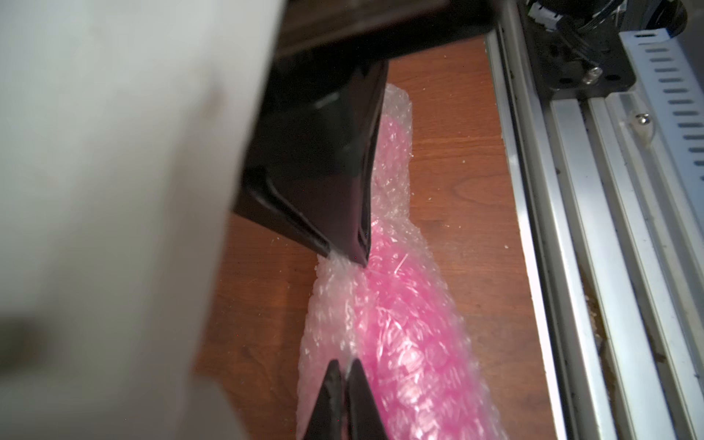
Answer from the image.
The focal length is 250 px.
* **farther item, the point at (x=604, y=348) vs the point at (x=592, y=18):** point at (x=592, y=18)
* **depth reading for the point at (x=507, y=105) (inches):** 9.0
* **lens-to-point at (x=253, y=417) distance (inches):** 6.5
